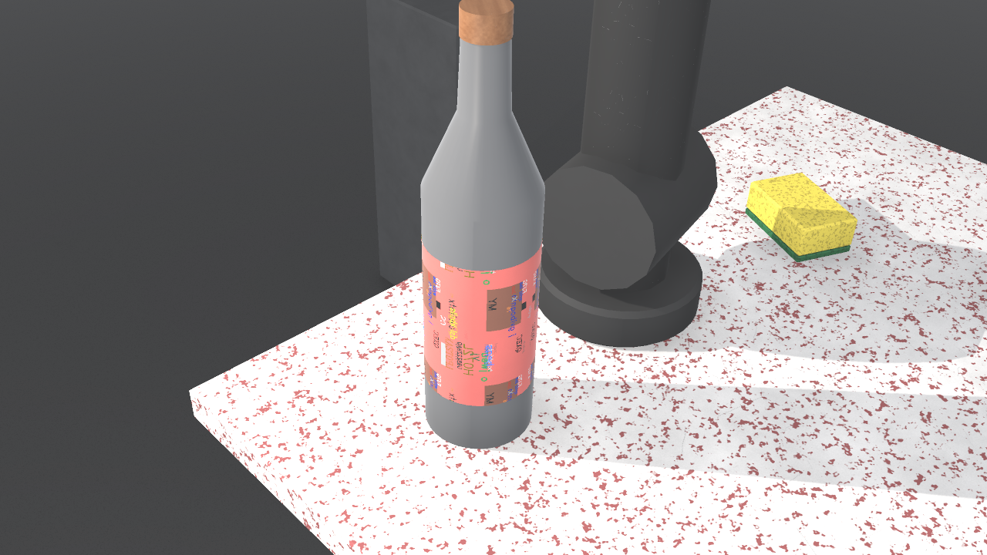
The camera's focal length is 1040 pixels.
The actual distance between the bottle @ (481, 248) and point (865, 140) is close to 25 inches.
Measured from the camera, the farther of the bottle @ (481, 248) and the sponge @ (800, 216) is the sponge.
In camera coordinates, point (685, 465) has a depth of 28 inches.
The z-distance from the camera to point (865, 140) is 43 inches.
